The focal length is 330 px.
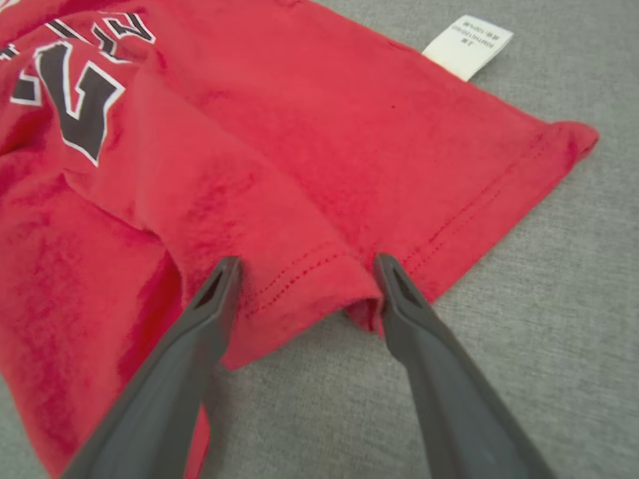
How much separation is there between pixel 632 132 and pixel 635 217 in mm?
46

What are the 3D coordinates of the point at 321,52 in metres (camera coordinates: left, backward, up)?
(-0.001, -0.171, 0.098)

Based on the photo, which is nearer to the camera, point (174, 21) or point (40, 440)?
point (40, 440)

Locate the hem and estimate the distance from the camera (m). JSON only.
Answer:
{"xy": [300, 279], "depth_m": 0.109}

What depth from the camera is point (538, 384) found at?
0.375 ft

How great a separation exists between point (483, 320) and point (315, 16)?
0.572 ft

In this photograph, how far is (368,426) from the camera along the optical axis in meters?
0.11

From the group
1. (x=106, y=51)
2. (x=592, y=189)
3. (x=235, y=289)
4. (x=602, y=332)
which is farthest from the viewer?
(x=106, y=51)

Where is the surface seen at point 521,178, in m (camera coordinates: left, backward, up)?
(-0.079, -0.134, 0.024)

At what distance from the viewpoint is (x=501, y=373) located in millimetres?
116

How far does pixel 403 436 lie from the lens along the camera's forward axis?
0.11 m

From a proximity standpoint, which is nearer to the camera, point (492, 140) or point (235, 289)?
point (235, 289)

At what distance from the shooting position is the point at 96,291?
5.25 inches

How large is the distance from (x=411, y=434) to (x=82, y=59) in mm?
220

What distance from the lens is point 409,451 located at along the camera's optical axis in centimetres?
11.1

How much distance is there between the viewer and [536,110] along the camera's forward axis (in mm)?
161

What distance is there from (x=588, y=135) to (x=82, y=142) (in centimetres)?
22.3

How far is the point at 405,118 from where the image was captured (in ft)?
0.49
